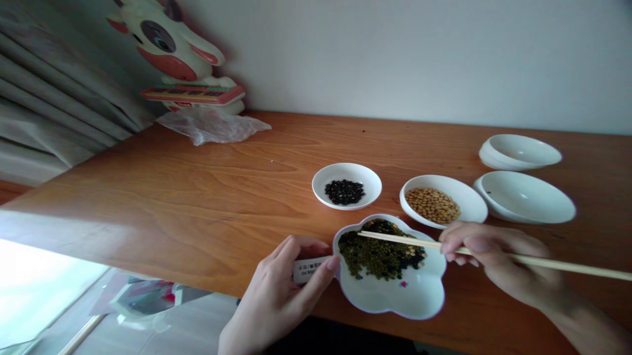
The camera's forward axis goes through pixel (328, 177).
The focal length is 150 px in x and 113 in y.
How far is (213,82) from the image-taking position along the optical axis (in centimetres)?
43.6

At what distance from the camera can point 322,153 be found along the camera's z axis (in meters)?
0.39

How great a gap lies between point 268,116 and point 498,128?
71.0 cm

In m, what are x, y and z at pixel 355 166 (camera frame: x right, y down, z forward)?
(0.050, -0.028, 0.282)

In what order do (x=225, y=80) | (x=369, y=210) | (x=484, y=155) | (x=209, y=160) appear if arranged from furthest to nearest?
1. (x=225, y=80)
2. (x=209, y=160)
3. (x=484, y=155)
4. (x=369, y=210)

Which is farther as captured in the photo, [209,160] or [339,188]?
[209,160]

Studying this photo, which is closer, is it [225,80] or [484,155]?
[484,155]

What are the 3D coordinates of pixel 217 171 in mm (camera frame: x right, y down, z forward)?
(-258, -22, 358)

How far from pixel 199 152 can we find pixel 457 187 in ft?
1.91

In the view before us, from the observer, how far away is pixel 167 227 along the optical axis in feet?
0.89

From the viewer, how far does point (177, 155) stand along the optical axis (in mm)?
397

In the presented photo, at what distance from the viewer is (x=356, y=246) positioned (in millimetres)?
234

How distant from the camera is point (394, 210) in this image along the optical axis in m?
0.28

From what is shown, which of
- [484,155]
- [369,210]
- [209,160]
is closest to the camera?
[369,210]

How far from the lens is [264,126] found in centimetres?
43.7

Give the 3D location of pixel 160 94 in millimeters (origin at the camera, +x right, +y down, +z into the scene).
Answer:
(-479, -316, 435)

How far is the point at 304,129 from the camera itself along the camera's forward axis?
457mm

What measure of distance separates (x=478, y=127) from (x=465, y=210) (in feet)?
1.30

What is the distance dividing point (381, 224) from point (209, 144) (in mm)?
494

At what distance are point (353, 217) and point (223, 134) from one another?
1.480 feet

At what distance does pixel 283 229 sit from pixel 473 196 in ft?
1.04

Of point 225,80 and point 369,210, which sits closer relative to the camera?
point 369,210

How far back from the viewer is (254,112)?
0.54 m
